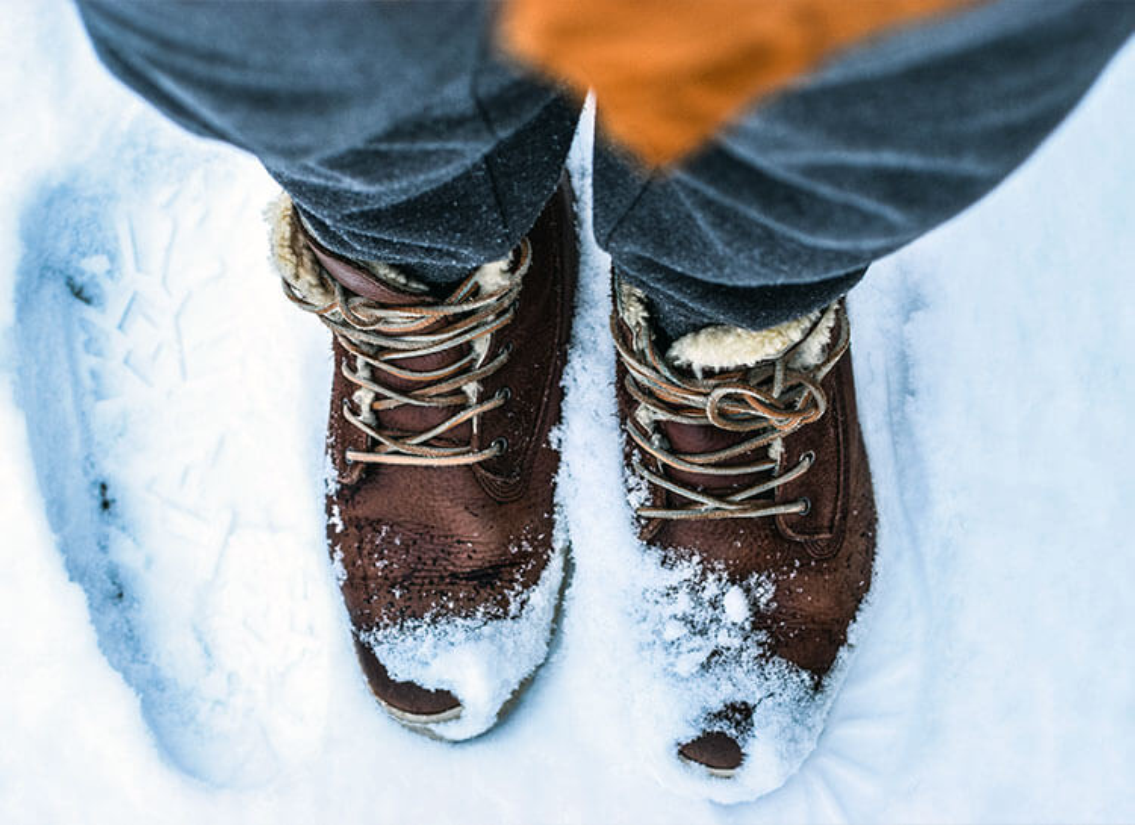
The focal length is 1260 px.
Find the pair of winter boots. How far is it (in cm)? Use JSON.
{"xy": [495, 473], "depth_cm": 61.0}
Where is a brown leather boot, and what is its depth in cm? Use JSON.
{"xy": [445, 466], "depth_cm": 60.2}
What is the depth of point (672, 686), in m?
0.62
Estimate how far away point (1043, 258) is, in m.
0.68
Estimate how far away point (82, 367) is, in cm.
72.6
